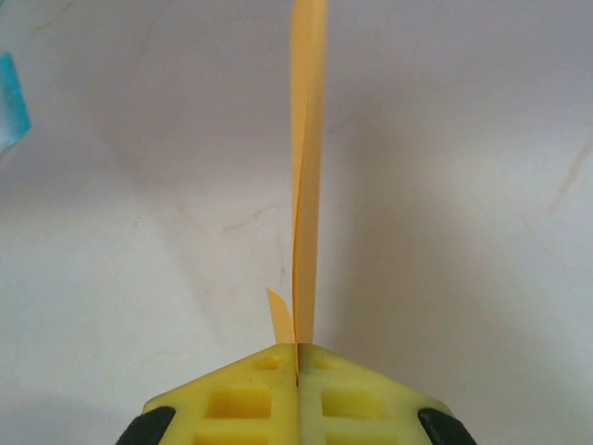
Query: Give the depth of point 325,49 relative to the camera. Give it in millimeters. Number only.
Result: 208
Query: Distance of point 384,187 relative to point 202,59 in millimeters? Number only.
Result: 147
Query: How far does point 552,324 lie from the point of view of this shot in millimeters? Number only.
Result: 151
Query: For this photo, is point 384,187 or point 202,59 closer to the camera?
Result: point 384,187
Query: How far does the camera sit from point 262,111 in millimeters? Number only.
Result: 223
